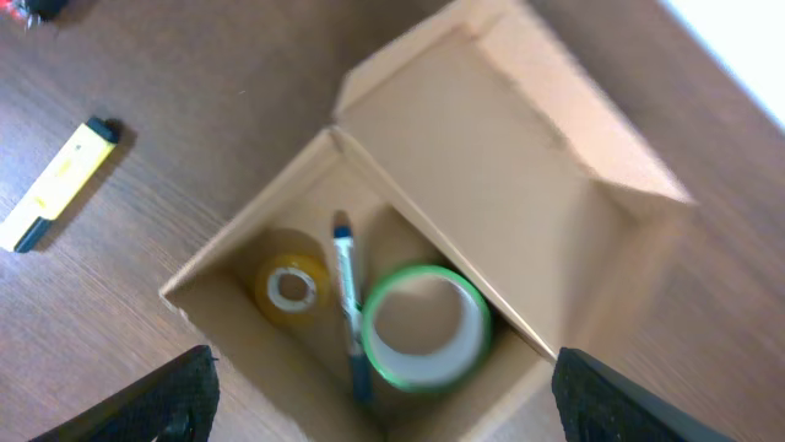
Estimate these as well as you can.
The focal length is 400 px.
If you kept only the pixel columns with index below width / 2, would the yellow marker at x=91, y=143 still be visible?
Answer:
yes
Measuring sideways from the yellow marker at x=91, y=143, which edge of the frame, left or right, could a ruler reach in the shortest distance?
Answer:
left
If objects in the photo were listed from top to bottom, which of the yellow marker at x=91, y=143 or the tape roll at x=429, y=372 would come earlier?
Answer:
the yellow marker
